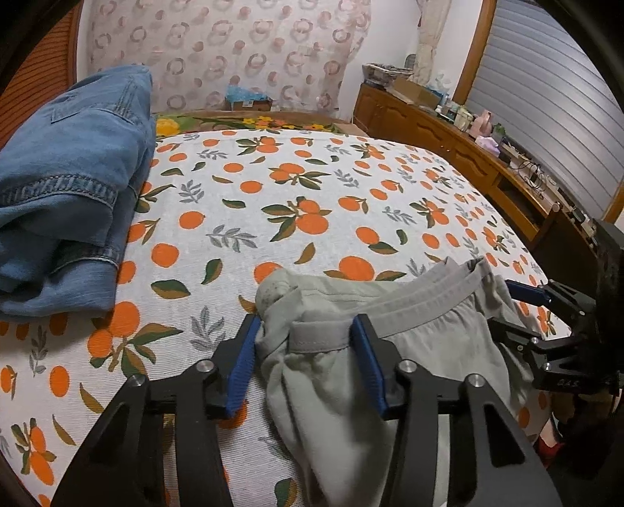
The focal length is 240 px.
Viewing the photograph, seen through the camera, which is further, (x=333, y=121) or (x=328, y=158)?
(x=333, y=121)

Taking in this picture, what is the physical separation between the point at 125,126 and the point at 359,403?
8.26 inches

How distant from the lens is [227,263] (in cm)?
14.6

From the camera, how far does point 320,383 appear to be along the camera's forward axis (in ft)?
0.321

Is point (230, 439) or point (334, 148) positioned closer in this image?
point (230, 439)

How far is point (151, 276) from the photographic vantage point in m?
0.127

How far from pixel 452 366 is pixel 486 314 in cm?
6.4

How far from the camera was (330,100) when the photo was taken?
169.5 cm

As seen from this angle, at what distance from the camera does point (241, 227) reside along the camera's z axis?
169 millimetres

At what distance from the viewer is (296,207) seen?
195 mm

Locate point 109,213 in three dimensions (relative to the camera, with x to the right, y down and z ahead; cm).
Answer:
(-11.1, -2.9, 10.1)

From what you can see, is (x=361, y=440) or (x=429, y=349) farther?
(x=429, y=349)

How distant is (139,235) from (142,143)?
0.224 ft

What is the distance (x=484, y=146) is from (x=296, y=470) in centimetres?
158.8

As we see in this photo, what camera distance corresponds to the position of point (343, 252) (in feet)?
0.568

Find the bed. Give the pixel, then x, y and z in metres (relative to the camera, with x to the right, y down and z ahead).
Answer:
(312, 195), at (0.005, -0.061, 0.210)

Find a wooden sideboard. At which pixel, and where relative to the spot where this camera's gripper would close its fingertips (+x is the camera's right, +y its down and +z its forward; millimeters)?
(468, 144), offset (908, -706, 879)

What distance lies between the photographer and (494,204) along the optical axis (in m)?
1.001

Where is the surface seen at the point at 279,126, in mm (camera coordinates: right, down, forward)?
(-132, -674, 1039)
